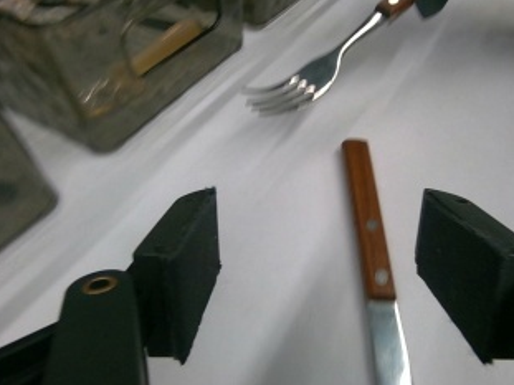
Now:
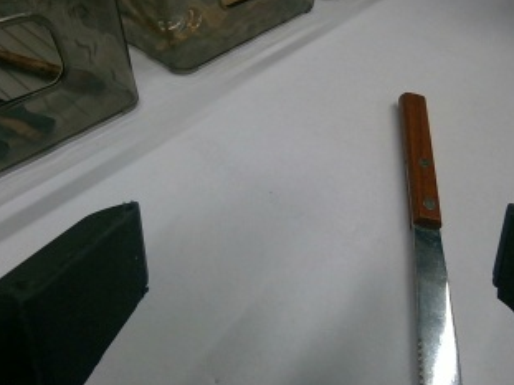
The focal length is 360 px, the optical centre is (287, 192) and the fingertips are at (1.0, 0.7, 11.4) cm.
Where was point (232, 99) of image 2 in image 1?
[164, 176]
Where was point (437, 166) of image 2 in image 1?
[387, 218]
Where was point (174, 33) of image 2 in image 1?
[86, 108]
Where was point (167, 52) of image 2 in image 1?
[83, 131]
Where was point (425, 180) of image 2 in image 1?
[375, 248]
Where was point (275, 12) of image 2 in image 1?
[200, 62]
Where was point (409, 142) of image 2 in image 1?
[354, 200]
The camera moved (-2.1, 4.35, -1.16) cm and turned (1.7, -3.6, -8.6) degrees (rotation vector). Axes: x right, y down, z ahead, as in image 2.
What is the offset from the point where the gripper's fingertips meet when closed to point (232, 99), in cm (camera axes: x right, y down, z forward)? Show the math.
Match in image 1: (164, 176)
Lens distortion: small
With the camera's turn undone = (164, 176) rotated by (-1.7, 3.6, 8.6) degrees = (192, 171)
Shift in y = 171 - 99 = 72 px
Pixels from centre = 171 - 192 = -21 px
Depth = (focal length * move down - pixels from centre * move ahead) / shift = (360 * 4.35 - (-21) * (-1.16)) / 72 = (1566 - 24.36) / 72 = 1541.64 / 72 = 21.4 cm
Right of the camera = (x - centre x) * depth / focal length = (232 - 287) * 21.4 / 360 = -3.3 cm
Down from the camera = (y - centre y) * depth / focal length = (99 - 192) * 21.4 / 360 = -5.5 cm
Offset = (right, down, depth) - fingertips = (-3.3, -5.5, 21.4) - (1.0, 0.7, 11.4) = (-4.3, -6.2, 10.0) cm
Between the fingers? no
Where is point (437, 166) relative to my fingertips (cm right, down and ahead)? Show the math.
Match in image 1: (387, 218)
Lens distortion: small
With the camera's turn undone = (387, 218) rotated by (-1.7, 3.6, 8.6) degrees = (406, 246)
Shift in y = 246 - 166 = 80 px
Pixels from centre = 246 - 192 = 54 px
Depth = (focal length * move down - pixels from centre * move ahead) / shift = (360 * 4.35 - 54 * (-1.16)) / 80 = (1566 - (-62.64)) / 80 = 1628.64 / 80 = 20.4 cm
Right of the camera = (x - centre x) * depth / focal length = (437 - 287) * 20.4 / 360 = 8.5 cm
Down from the camera = (y - centre y) * depth / focal length = (166 - 192) * 20.4 / 360 = -1.5 cm
Offset = (right, down, depth) - fingertips = (8.5, -1.5, 20.4) - (1.0, 0.7, 11.4) = (7.5, -2.2, 9.0) cm
Between the fingers? no
